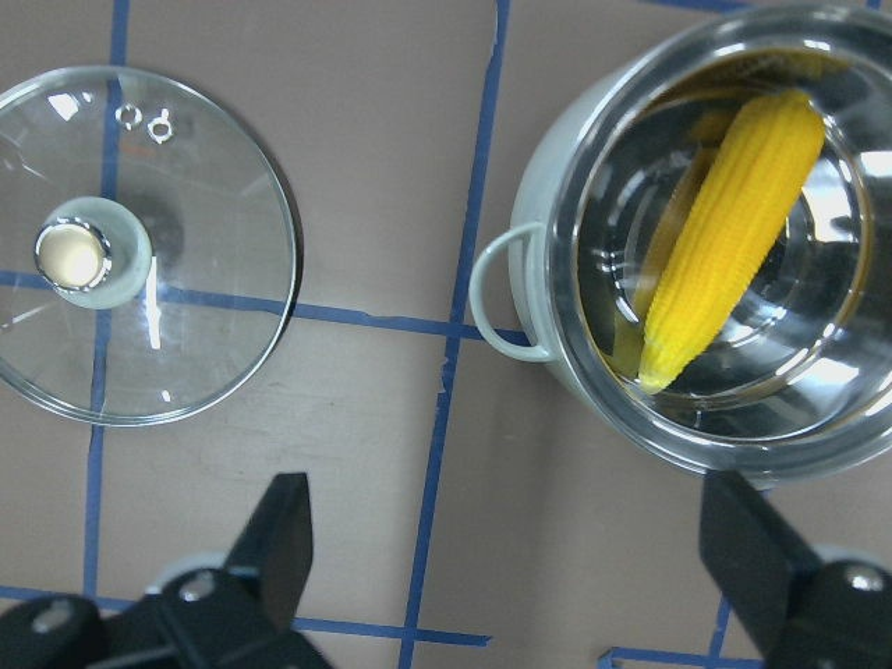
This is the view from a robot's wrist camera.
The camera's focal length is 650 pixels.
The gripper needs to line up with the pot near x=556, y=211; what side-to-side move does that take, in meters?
right 0.032
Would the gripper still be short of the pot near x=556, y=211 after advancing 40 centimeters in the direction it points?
No.
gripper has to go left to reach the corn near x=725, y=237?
No.
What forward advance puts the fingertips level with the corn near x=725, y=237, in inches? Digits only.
8.8
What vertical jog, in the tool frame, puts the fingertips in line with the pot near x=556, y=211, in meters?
up 0.063
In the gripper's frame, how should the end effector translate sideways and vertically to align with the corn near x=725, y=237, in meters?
right 0.134 / up 0.048
